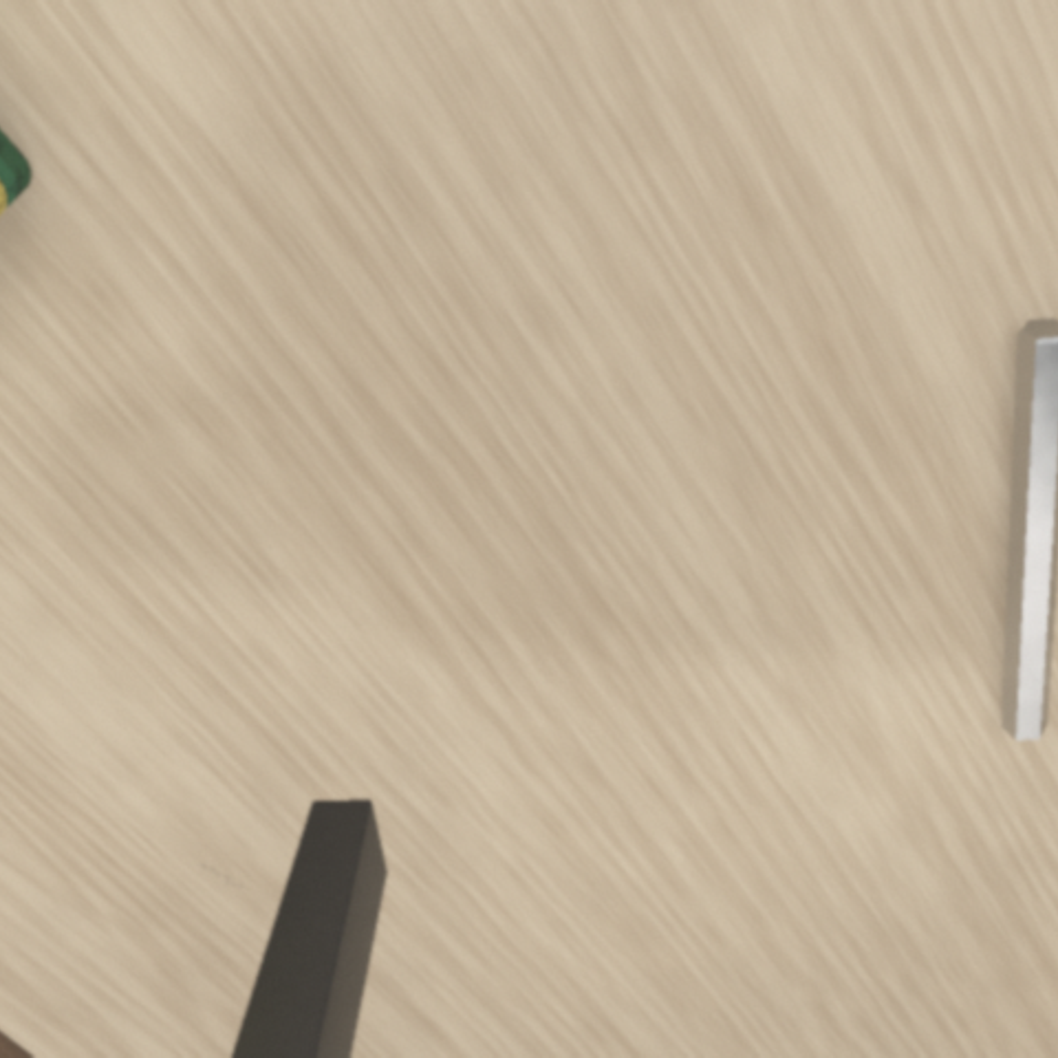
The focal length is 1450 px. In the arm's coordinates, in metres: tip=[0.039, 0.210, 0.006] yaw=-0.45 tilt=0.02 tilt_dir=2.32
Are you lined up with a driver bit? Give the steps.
Driver bit: at (1034, 521)
Going straight down, the gripper lands at: (776, 623)
Offset right in the picture ≈ 0.031 m
Offset up in the picture ≈ 0.019 m
Picture right, in the arm's axes = (cos(yaw), sin(yaw)) = (cos(-0.45), sin(-0.45)) = (0.900, -0.435)
Picture up, in the arm's axes = (-sin(yaw), cos(yaw)) = (0.435, 0.900)
Move = offset right × picture right + offset up × picture up = 0.031 × (0.900, -0.435) + 0.019 × (0.435, 0.900) = (0.036, 0.004) m
Target = tip + move = (0.039, 0.210) + (0.036, 0.004) = (0.075, 0.214) m
Length of the move = √(0.036² + 0.004²) = 0.036 m
Lined up (within 0.02 m)? 0.036 ≥ 0.02, so no
